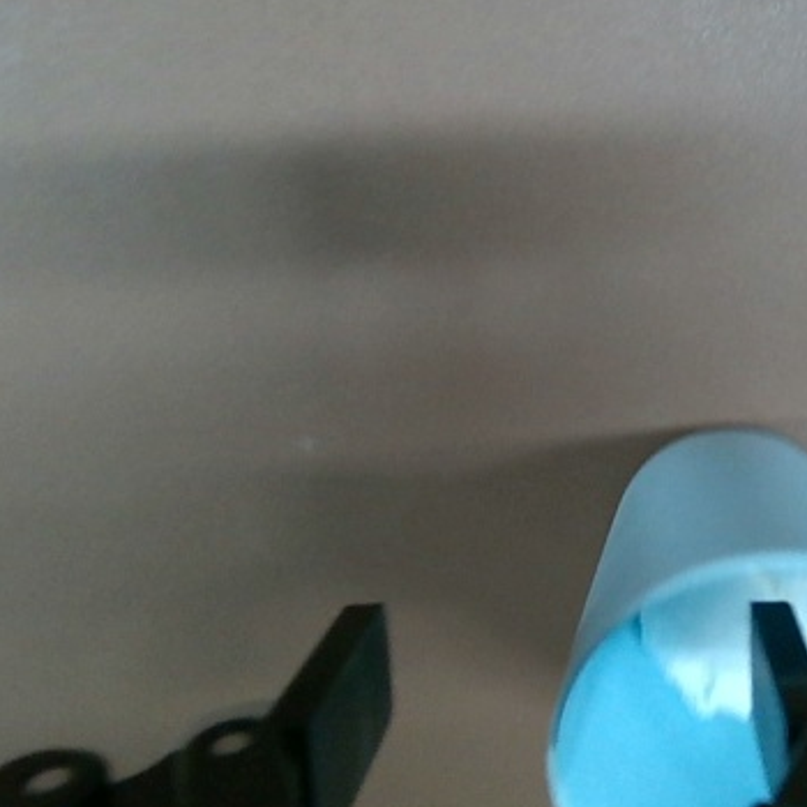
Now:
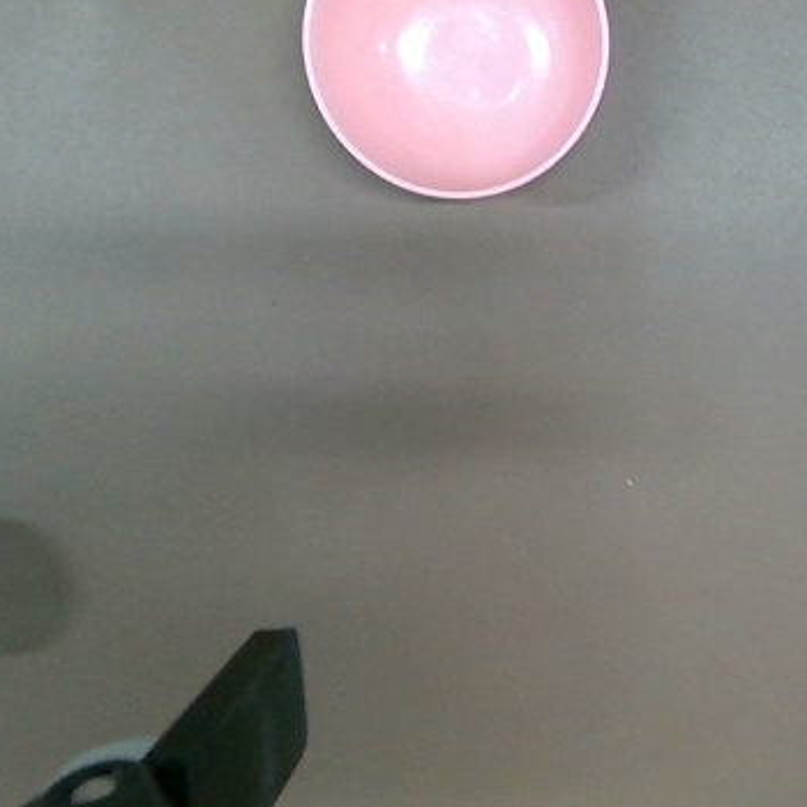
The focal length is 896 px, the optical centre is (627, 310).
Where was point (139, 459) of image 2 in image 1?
out of view
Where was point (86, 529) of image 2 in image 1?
out of view
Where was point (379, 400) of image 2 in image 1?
out of view
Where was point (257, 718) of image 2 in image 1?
on the gripper
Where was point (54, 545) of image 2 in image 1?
out of view
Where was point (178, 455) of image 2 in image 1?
out of view
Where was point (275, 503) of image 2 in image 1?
out of view
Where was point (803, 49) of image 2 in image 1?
out of view
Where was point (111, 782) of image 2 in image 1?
on the gripper
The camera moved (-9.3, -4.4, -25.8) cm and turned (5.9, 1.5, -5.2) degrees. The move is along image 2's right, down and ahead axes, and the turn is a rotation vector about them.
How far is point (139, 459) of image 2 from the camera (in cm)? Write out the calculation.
Match in image 1: out of view, so can't triangulate
Depth ~ 47.2 cm
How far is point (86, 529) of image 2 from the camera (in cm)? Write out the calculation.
Match in image 1: out of view, so can't triangulate
Depth ~ 47.8 cm
